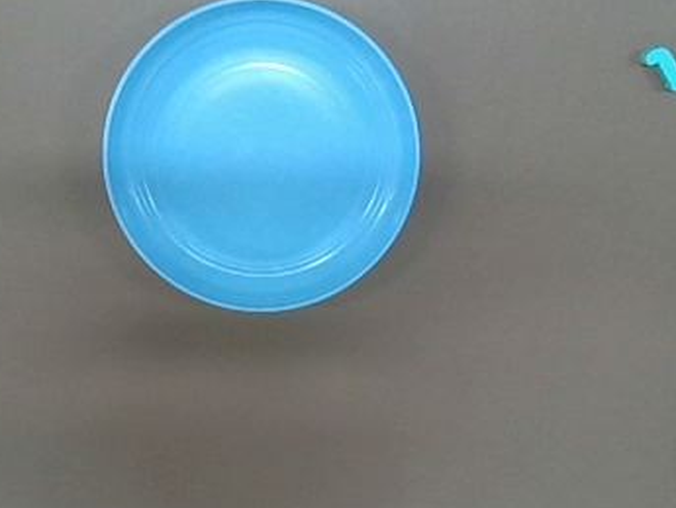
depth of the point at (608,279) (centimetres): 55
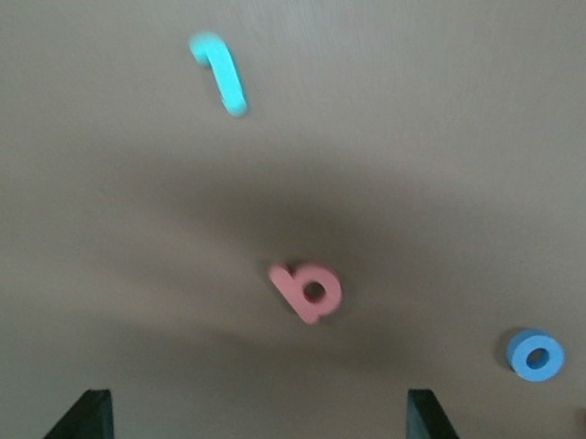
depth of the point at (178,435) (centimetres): 26
